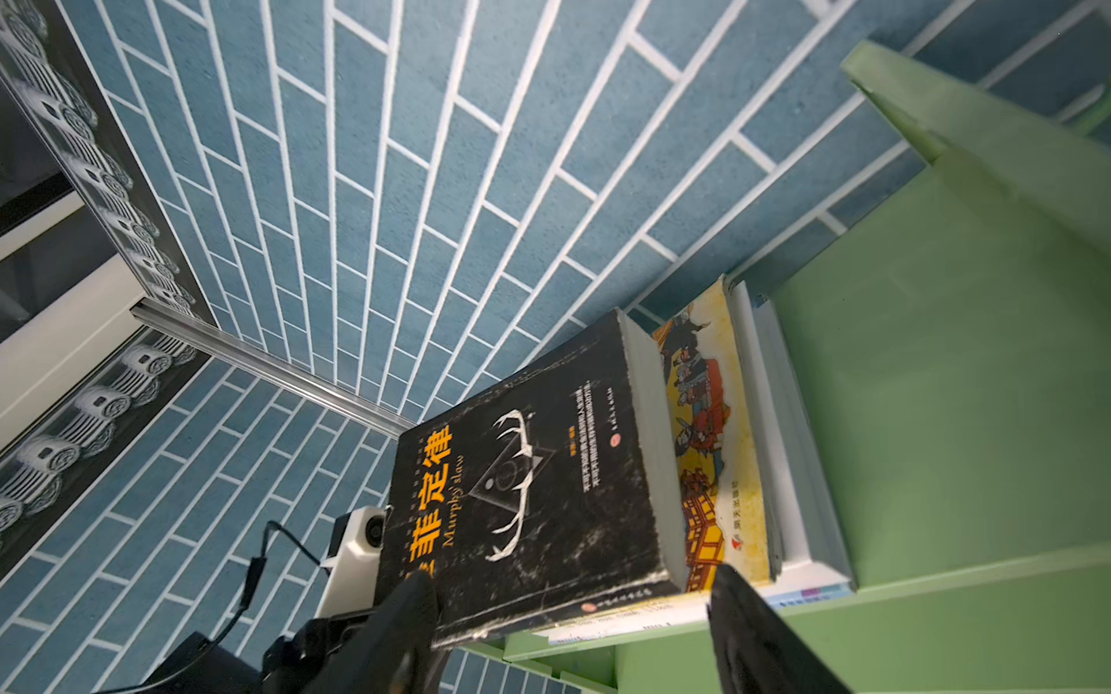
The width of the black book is 14 centimeters.
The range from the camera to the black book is 22 centimeters.
